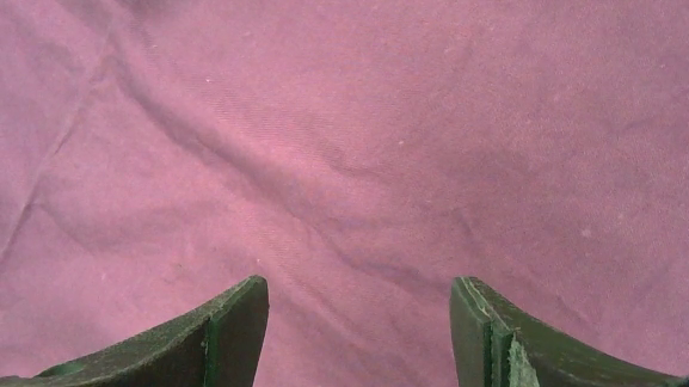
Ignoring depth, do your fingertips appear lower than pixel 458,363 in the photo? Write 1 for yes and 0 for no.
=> 0.
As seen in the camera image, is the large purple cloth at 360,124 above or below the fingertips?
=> The large purple cloth at 360,124 appears above the fingertips in the camera image.
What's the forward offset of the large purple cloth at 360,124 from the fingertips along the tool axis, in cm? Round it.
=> Around 11 centimetres to go.
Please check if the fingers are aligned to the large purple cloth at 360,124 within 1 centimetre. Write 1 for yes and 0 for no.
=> 0
